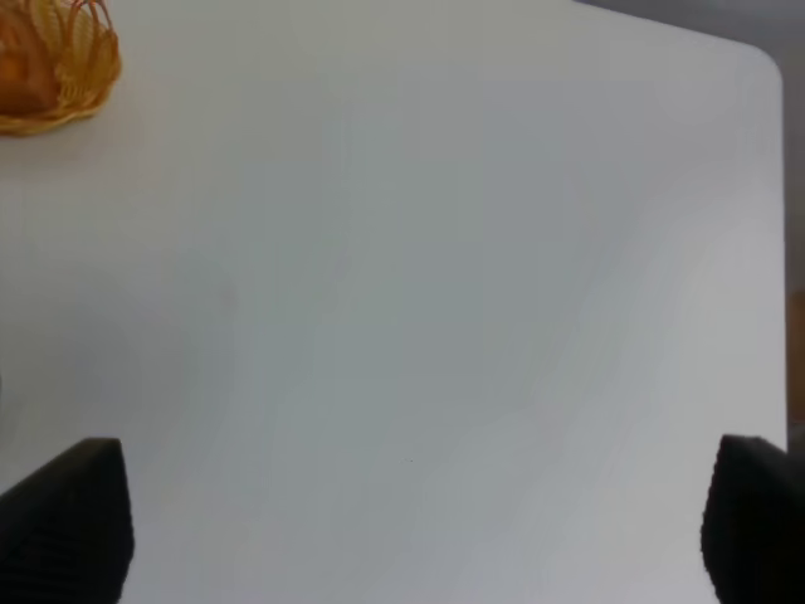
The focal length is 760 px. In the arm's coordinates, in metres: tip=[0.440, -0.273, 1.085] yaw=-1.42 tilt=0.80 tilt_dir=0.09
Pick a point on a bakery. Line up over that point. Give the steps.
Bakery: at (23, 78)
Spot straight below the gripper: (348, 595)
Gap right in the image ≈ -0.198 m
Gap up in the image ≈ 0.280 m
Image right, in the arm's axes = (cos(yaw), sin(yaw)) = (cos(-1.42), sin(-1.42)) = (0.150, -0.989)
Image up, in the arm's axes = (-sin(yaw), cos(yaw)) = (0.989, 0.150)
Move = gap right · image right + gap up · image up = -0.198 · (0.150, -0.989) + 0.280 · (0.989, 0.150) = (0.247, 0.238) m
Target = tip + move = (0.440, -0.273) + (0.247, 0.238) = (0.687, -0.035) m
Distance to move = √(0.247² + 0.238²) = 0.343 m
Lined up already (within 0.02 m)? 0.343 ≥ 0.02, so no
